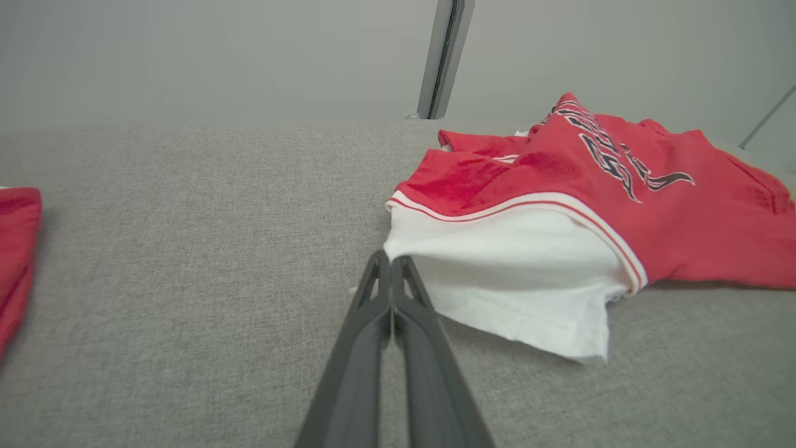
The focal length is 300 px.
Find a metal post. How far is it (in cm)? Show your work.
Position in the image: (445, 56)
Opposite edges: (427, 55), (459, 61)
Size in the image = √((459 − 427)² + (61 − 55)²) = 33 px
Physical size ≈ 6.4 cm
Depth = focal length × physical size ÷ size in the image = 300 × 6.4 ÷ 33 = 58.2 cm
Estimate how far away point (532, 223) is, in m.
0.146
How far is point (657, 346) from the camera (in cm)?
15.6
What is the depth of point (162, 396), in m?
0.112
